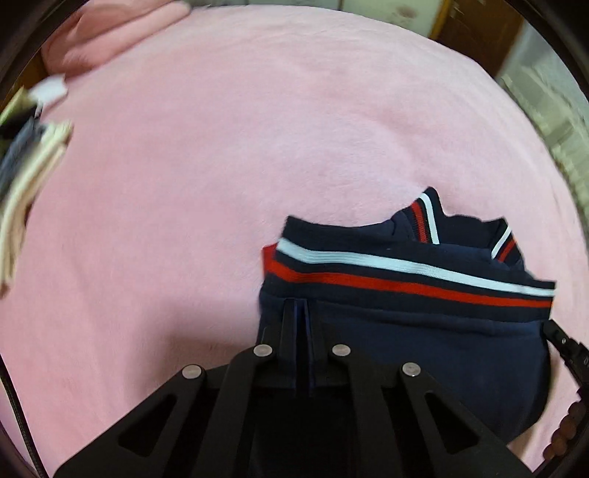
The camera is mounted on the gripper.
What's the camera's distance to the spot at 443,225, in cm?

~15.7 cm

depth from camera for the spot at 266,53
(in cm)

~28.7 cm

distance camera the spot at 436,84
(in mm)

~304 mm

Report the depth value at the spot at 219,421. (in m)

~0.042 m

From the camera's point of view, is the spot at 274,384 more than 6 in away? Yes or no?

no

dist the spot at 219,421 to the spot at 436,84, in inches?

~21.7 in

